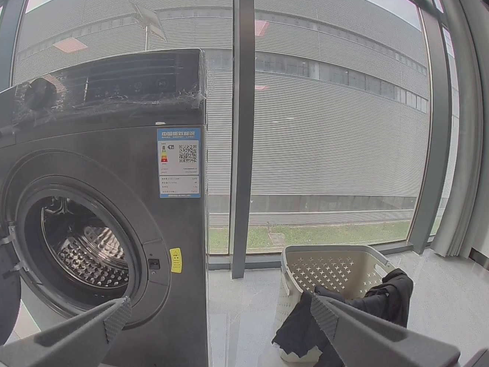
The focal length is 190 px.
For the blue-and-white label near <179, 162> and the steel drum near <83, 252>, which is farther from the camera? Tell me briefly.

The steel drum.

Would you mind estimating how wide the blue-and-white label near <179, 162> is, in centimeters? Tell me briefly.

About 6.6 cm.

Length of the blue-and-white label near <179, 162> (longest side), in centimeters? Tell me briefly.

About 10.9 cm.

